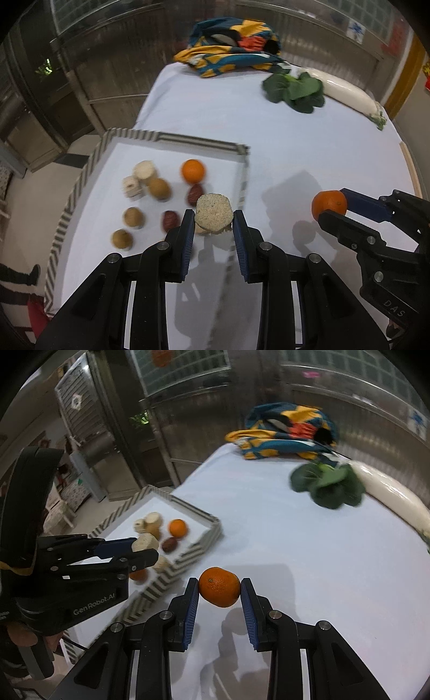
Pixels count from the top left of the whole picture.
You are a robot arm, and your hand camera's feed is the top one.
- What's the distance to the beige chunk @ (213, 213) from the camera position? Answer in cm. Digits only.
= 11.5
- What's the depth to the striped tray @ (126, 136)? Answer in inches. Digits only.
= 9.3
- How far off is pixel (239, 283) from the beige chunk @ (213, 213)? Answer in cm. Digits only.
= 10.6
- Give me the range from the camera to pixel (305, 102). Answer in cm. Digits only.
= 30.6
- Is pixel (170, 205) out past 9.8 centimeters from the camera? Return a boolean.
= True
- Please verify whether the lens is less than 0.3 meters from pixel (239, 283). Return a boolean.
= True
